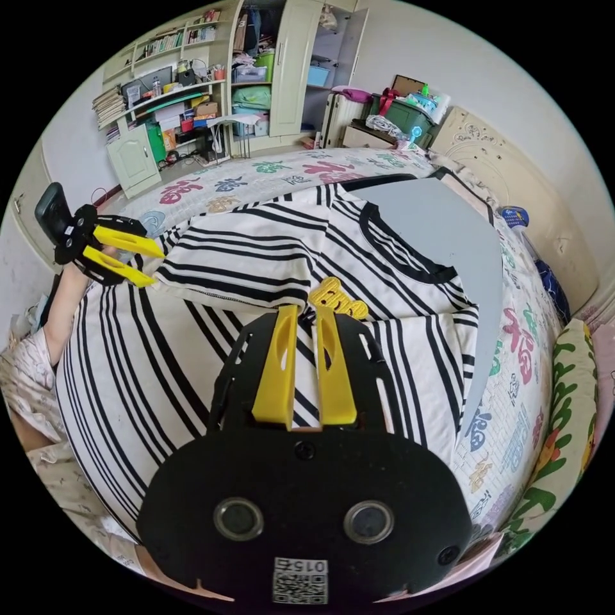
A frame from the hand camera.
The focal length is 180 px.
I need to know if the surface at <392, 262> is closer than 27 centimeters to the camera. Answer yes or no.
no
What's the distance to the surface at <203, 191> from the camera position? Measure in cm.
45.5
how much deeper in the frame is the surface at <422, 193> than the surface at <334, 221>
Measure in cm.
24.6
Estimate depth: the surface at <346, 243>. Measure in cm.
36.7
Estimate the real-world distance between the surface at <392, 262> and the surface at <203, 191>. Measure in cm.
60.1
From the camera's viewpoint, is the surface at <354, 211> closer in than the surface at <277, 241>? Answer yes or no.
no
Judging from the image, how far is the surface at <277, 241> from the surface at <346, 243>? Measure in cm.
14.7
